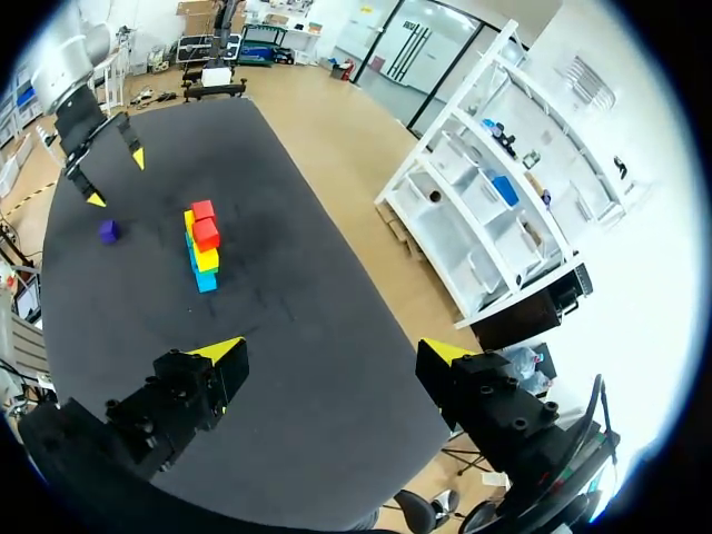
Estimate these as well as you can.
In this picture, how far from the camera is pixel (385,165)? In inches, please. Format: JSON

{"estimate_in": 83.0}

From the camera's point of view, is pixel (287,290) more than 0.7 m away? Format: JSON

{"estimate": false}

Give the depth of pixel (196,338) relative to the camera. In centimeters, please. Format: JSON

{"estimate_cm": 29.2}

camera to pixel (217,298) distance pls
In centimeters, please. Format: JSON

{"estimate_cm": 33.7}

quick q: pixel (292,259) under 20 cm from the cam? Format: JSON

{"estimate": false}

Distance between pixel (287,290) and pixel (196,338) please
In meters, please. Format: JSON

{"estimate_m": 0.176}

